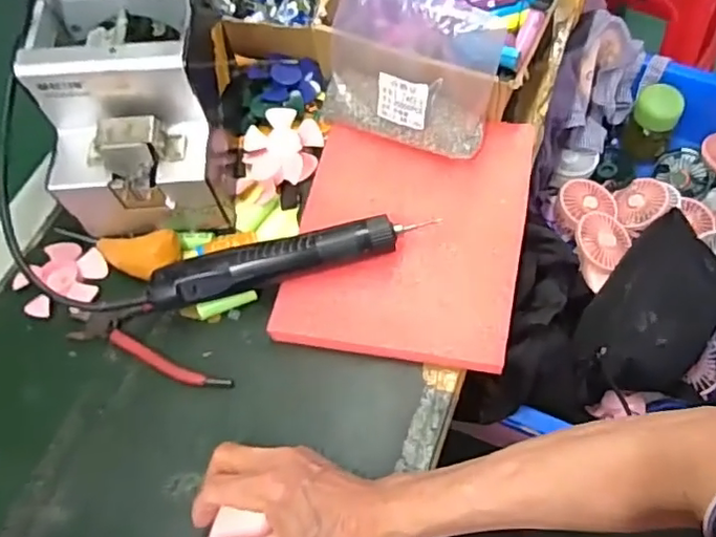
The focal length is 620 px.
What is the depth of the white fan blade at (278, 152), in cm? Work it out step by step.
Opposite edges: (241, 146), (323, 146)
True size ~ 7.9 cm
Apparent size = 323 - 241 = 82 px
Depth = focal length * true size / apparent size = 620 * 7.9 / 82 = 59.7 cm
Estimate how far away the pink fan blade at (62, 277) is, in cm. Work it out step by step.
Opposite edges: (13, 289), (102, 255)
True size ~ 8.2 cm
Apparent size = sqrt((102 - 13)**2 + (289 - 255)**2) = 95 px
Depth = focal length * true size / apparent size = 620 * 8.2 / 95 = 53.5 cm
